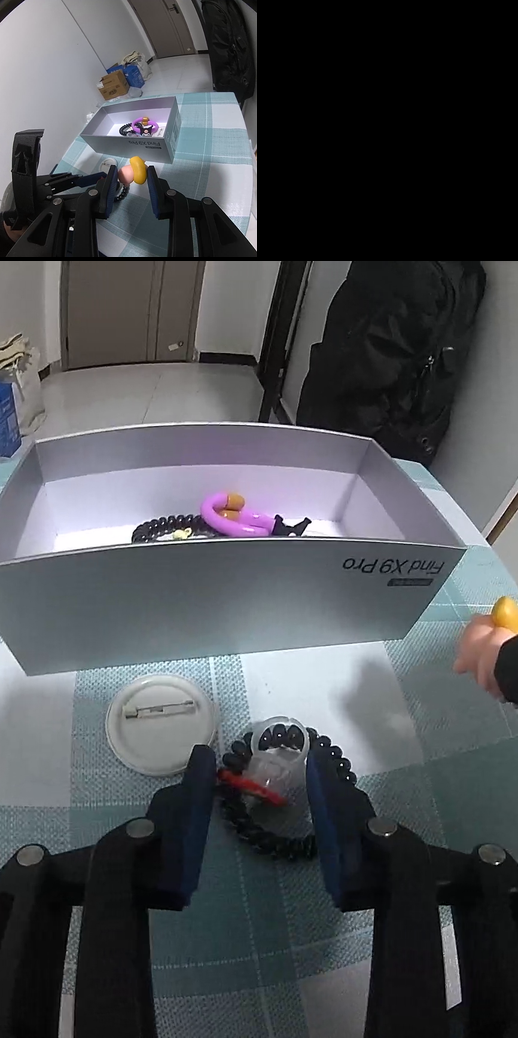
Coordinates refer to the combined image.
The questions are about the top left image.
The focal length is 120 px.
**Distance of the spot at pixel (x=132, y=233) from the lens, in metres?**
0.119 metres.

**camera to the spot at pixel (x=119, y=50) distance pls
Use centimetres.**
147.3 centimetres.

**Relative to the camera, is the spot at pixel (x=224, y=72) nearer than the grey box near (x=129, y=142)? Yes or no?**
No.

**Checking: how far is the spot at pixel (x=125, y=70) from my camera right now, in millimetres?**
1242 millimetres.

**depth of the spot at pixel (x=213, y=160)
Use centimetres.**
14.4 centimetres.

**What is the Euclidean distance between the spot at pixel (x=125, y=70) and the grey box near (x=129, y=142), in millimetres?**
1251 millimetres.

